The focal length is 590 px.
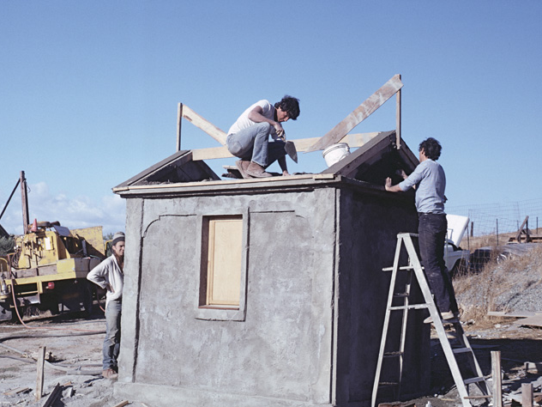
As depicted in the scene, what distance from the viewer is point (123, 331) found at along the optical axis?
793 centimetres

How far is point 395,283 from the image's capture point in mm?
7645

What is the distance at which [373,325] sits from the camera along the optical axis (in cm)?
711

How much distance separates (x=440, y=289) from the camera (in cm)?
680

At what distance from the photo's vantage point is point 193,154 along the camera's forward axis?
9240 millimetres

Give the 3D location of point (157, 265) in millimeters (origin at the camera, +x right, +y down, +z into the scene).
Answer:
(-1501, 821, 7776)

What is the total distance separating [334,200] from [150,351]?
3213 mm

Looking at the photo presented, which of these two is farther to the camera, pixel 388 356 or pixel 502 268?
pixel 502 268

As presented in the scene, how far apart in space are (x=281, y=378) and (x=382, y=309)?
155 centimetres

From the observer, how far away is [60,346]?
13.5m

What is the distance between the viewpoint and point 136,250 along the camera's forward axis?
26.1 feet

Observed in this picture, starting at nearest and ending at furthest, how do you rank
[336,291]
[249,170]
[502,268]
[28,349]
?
1. [336,291]
2. [249,170]
3. [28,349]
4. [502,268]

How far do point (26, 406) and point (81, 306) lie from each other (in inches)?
404

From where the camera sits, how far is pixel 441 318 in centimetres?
660

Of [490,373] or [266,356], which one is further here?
[490,373]

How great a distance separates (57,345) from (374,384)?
30.1 ft

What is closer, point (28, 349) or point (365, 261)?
point (365, 261)

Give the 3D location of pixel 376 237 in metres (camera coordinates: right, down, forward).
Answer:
(1.29, 0.42, 7.21)

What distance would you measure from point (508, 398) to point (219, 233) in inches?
156

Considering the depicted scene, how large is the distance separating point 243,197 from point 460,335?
10.1 feet

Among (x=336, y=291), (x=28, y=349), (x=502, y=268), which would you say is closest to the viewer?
(x=336, y=291)

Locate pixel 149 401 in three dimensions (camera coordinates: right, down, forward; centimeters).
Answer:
(-154, 251, 748)

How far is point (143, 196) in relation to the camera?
7.94 metres
